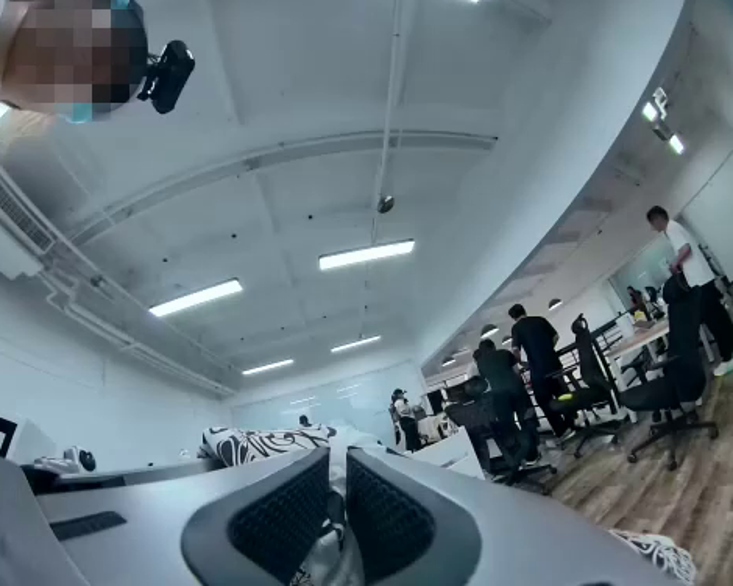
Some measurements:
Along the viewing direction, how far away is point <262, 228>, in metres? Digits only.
2.942

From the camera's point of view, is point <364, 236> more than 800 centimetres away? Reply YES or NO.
NO

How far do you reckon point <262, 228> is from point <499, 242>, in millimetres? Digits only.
3209

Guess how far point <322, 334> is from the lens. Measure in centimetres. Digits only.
610.4

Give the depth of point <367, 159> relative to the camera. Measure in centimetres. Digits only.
268.2

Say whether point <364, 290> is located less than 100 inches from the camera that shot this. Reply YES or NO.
NO

